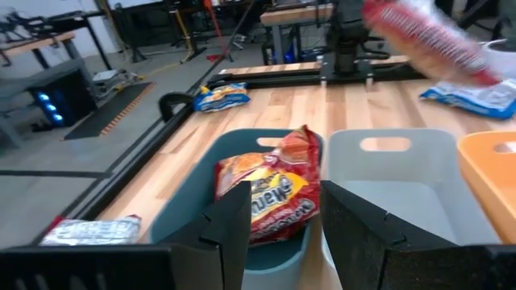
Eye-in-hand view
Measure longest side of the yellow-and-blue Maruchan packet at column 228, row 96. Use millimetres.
About 131 mm
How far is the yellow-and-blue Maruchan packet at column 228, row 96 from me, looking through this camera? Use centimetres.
About 60.9 cm
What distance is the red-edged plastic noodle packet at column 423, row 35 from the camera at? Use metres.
About 0.264 m
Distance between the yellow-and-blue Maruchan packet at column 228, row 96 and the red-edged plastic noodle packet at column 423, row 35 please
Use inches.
About 16.6 in
